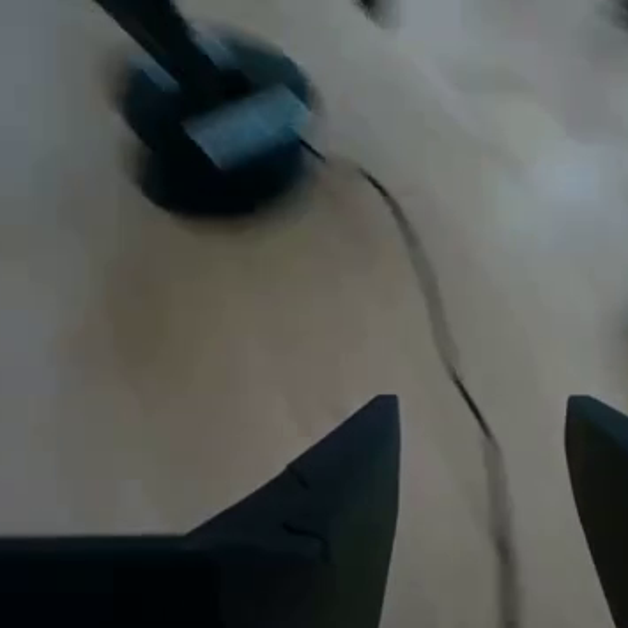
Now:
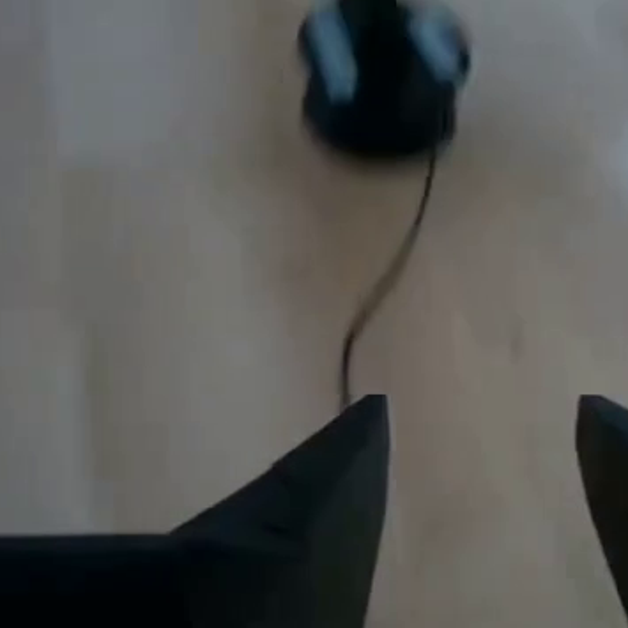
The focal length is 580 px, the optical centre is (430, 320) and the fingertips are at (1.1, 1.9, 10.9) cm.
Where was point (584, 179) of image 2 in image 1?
[443, 237]
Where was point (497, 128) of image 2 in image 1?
[354, 184]
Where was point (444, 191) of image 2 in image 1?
[295, 249]
